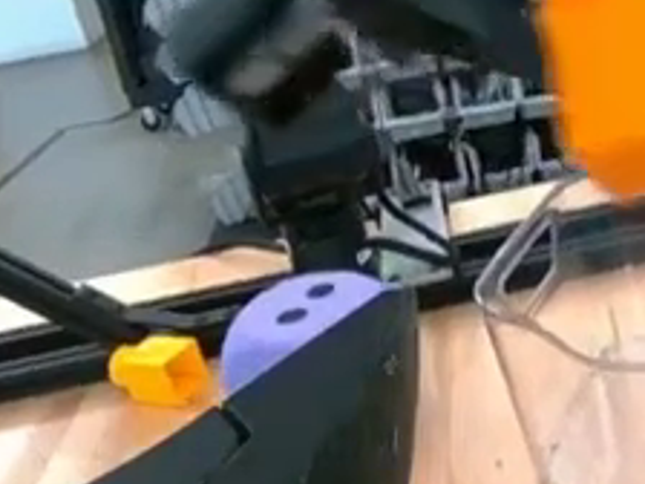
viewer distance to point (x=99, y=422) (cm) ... 62.9
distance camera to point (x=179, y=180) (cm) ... 362.1
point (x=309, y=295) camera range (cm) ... 52.9
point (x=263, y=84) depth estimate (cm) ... 26.2
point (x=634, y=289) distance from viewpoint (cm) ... 59.6
